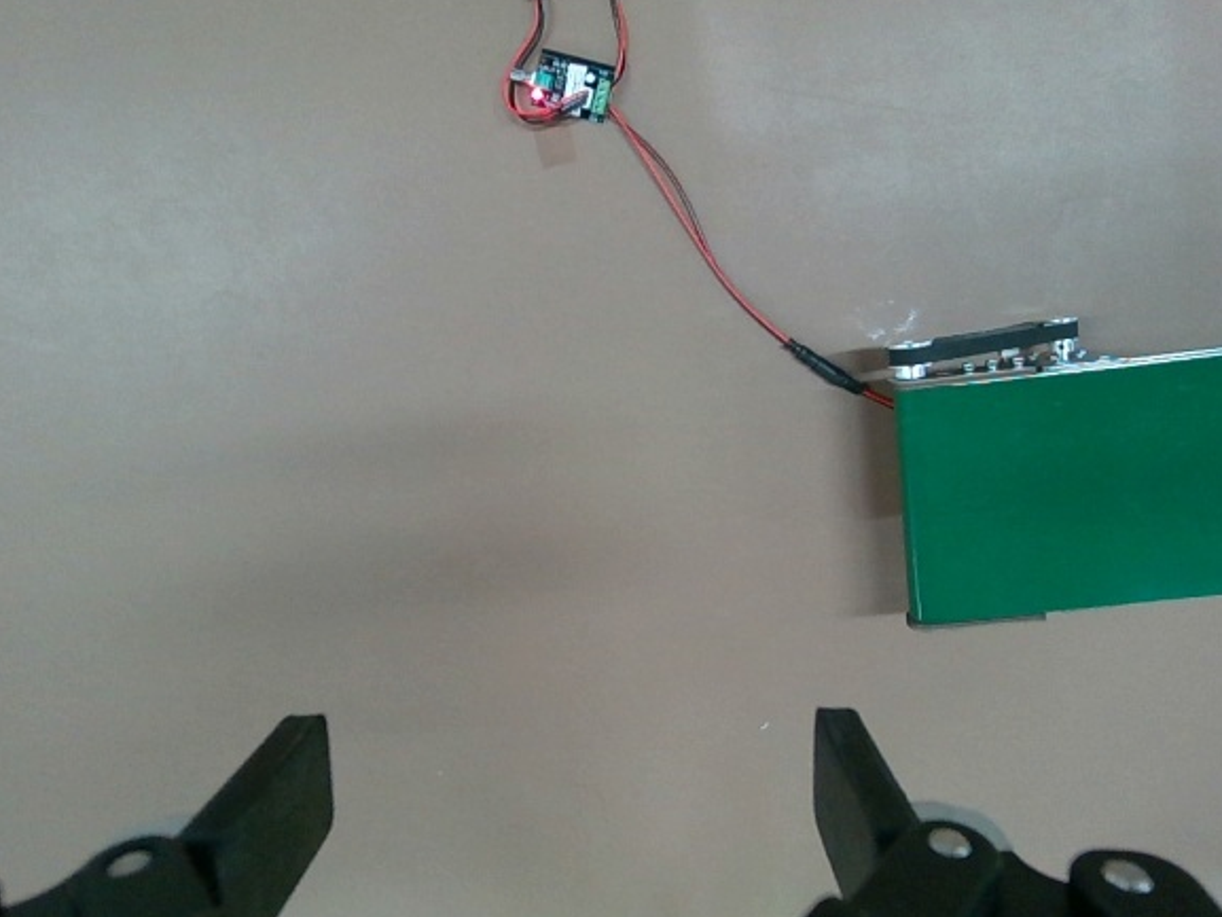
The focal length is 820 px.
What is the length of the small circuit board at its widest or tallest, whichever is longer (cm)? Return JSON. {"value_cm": 4.9}
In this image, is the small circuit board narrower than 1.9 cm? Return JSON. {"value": false}
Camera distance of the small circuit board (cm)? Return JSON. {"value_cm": 51.7}
